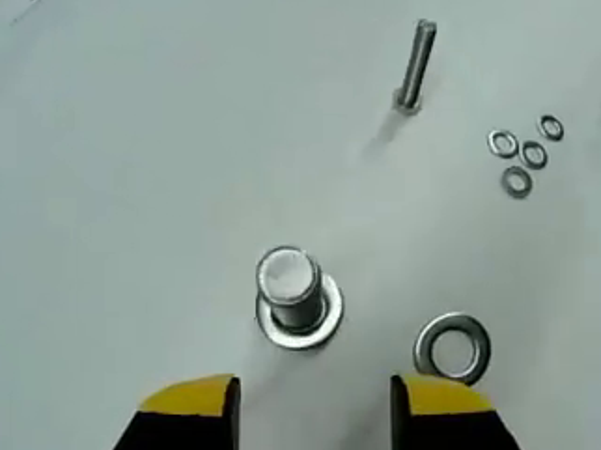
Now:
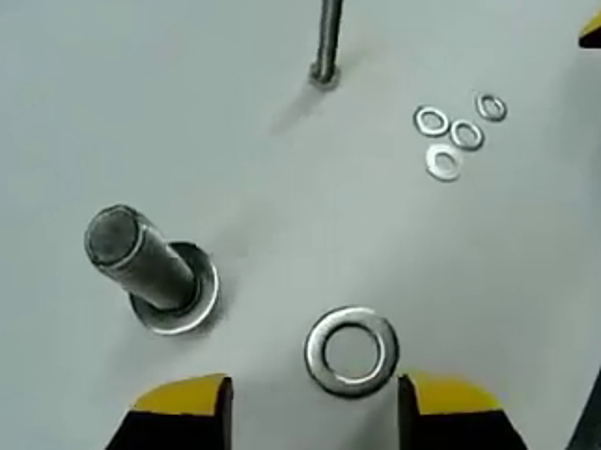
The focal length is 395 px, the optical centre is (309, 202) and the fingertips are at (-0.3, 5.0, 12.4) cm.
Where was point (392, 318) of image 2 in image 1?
[484, 322]
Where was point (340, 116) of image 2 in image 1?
[423, 140]
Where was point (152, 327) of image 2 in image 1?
[278, 343]
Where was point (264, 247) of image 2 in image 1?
[370, 264]
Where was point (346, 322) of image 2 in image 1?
[449, 326]
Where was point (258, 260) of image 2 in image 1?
[360, 275]
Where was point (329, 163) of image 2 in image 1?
[420, 185]
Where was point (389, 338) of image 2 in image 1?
[482, 339]
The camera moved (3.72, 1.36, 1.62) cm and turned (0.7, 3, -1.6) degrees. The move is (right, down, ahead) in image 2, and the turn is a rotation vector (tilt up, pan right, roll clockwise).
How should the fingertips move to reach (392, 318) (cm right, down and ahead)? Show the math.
Match in image 1: (484, 322)
Lens distortion: too large to triangulate
Depth ≈ 15.2 cm
Right of the camera ≈ 3.4 cm
Down from the camera ≈ 4.7 cm
From the fingertips = (right, down, depth) - fingertips = (3.4, 4.7, 15.2) - (-0.3, 5.0, 12.4) = (3.7, -0.3, 2.8) cm
Would closing now pinch that exact spot? no
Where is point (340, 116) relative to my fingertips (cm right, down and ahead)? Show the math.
Match in image 1: (423, 140)
Lens distortion: too large to triangulate
Depth ≈ 19.4 cm
Right of the camera = (x - centre x) · depth / focal length = (340 - 309) · 19.4 / 395 = 1.5 cm
Down from the camera = (y - centre y) · depth / focal length = (116 - 202) · 19.4 / 395 = -4.2 cm
From the fingertips = (right, down, depth) - fingertips = (1.5, -4.2, 19.4) - (-0.3, 5.0, 12.4) = (1.8, -9.2, 7.0) cm
Would closing now pinch that exact spot? no
